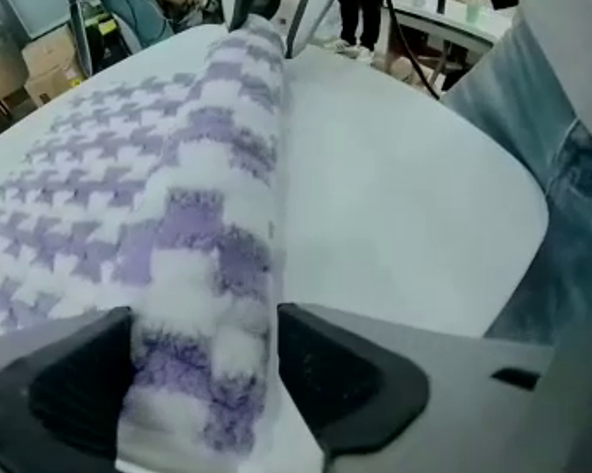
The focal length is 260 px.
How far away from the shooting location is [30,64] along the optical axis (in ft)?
3.855

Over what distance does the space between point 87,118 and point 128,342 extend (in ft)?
1.007

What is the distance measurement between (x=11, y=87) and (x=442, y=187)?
11.867ft

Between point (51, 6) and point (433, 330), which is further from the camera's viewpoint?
point (51, 6)

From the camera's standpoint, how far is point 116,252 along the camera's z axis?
0.480 feet

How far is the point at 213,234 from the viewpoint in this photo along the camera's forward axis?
0.110m

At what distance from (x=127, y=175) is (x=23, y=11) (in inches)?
128.96

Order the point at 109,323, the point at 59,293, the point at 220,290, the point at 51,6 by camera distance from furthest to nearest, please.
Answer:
the point at 51,6
the point at 59,293
the point at 220,290
the point at 109,323

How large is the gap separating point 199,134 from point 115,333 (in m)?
0.102

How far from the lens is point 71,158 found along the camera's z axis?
0.643 feet

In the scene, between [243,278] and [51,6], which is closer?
[243,278]

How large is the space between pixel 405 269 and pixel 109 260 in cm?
17.8

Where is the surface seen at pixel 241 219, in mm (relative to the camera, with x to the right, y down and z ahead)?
(-24, -7, 118)

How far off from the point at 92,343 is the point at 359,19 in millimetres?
2538

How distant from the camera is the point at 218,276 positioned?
0.352 feet

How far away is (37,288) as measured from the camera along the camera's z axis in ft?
0.426

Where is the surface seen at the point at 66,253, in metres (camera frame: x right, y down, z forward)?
(-0.162, 0.021, 0.144)

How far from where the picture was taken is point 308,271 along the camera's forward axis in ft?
0.492

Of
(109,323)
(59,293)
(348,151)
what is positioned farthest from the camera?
(348,151)

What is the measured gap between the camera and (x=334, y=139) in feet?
0.657

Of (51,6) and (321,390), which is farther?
(51,6)

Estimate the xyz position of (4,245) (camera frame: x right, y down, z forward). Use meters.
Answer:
(-0.254, 0.025, 0.145)

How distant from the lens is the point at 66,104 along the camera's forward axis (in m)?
0.272
